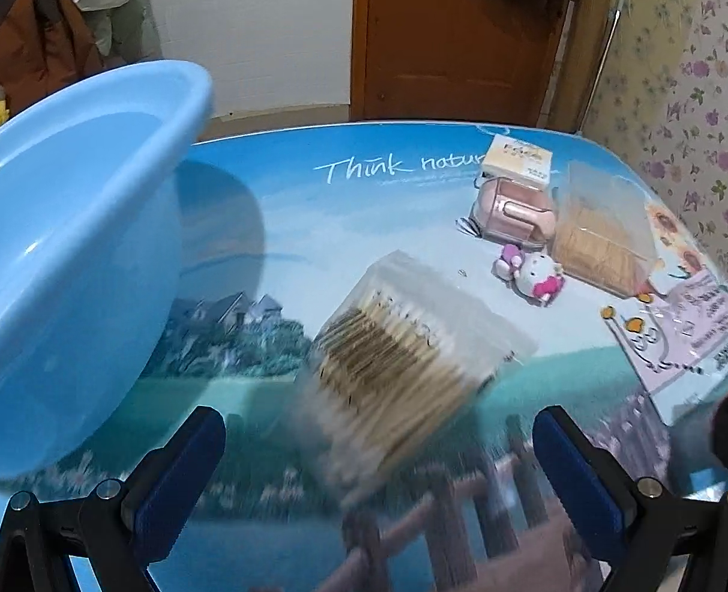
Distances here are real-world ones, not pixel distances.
Straight-line distance, the point at (306, 540) to the point at (602, 279): 0.20 m.
Relative to the camera, the point at (602, 279) sits at a depth of 0.18 m.
Of the point at (235, 206) and the point at (179, 559), the one sitting further away is the point at (235, 206).
From the point at (689, 376) to the point at (179, 559) it is 0.26 m.
The camera is separated from the point at (536, 277) by 0.17 m.
The camera's distance to the point at (306, 540) comes out to 0.11 m.
Between the point at (689, 376) and the point at (572, 578), the one that comes first in depth is the point at (572, 578).
The actual distance between the point at (536, 277) and the point at (235, 206) is close to 0.18 m.
